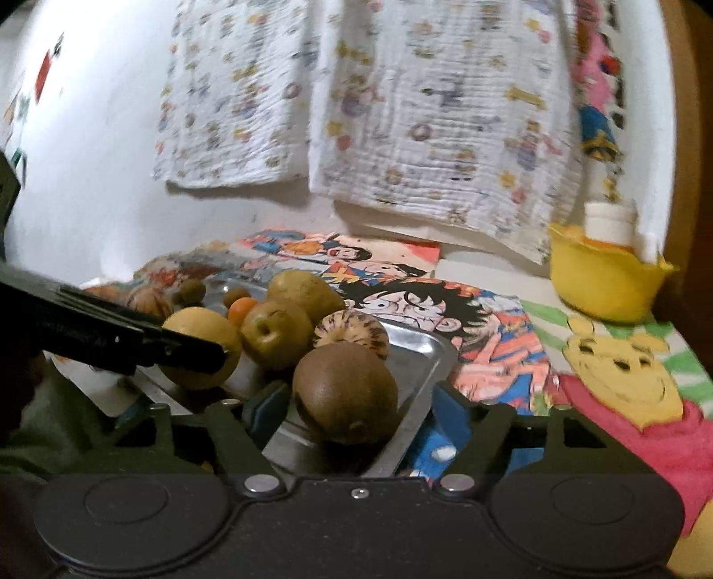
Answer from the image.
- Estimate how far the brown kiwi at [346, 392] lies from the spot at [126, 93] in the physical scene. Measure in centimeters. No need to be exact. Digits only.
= 122
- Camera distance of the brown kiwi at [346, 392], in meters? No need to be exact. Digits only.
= 0.14
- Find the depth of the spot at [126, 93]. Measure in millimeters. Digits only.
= 721
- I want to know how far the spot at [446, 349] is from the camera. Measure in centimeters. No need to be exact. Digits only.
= 27
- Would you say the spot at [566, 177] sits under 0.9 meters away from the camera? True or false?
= true
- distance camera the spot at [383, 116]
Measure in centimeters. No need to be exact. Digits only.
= 51
